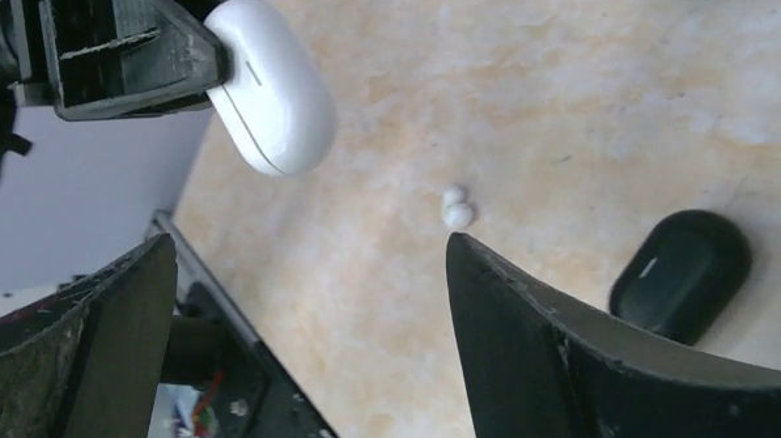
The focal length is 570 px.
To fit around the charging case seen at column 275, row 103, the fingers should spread 4 centimetres.
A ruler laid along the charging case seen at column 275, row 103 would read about 6 centimetres.
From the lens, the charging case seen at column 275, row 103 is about 18 centimetres away.
